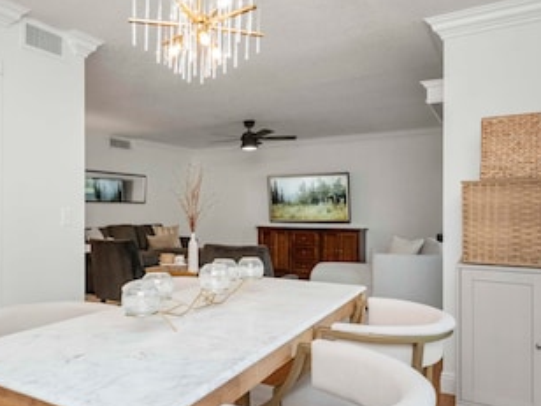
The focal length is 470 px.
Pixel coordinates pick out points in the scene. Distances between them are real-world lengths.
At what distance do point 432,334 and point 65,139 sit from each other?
2490 millimetres

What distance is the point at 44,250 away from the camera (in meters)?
2.87

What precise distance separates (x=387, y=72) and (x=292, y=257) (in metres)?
4.42

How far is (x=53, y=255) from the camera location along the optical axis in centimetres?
294

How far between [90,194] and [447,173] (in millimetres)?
5473

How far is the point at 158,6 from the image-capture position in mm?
2552

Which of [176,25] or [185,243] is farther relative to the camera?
[185,243]

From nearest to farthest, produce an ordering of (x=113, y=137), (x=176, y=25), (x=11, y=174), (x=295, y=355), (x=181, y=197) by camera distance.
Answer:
(x=295, y=355) < (x=176, y=25) < (x=11, y=174) < (x=113, y=137) < (x=181, y=197)

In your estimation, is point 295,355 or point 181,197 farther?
point 181,197

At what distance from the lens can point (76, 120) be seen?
3.12m

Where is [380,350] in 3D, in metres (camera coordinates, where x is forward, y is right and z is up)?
(1.83, 0.38, -0.54)

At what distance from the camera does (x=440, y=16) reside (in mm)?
3120

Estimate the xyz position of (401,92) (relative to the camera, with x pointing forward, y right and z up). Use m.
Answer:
(5.17, 1.30, 1.15)

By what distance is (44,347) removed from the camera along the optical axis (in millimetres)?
1285

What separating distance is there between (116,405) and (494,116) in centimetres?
285

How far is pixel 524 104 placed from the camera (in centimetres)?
304

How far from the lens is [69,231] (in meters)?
3.05

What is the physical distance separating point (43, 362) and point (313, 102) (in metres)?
4.75

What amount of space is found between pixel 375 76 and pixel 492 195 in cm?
195

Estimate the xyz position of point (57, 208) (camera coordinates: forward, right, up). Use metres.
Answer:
(2.96, -1.43, -0.04)

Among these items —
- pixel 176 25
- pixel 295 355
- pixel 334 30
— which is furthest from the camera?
pixel 334 30

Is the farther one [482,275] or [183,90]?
[183,90]

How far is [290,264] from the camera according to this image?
824 cm
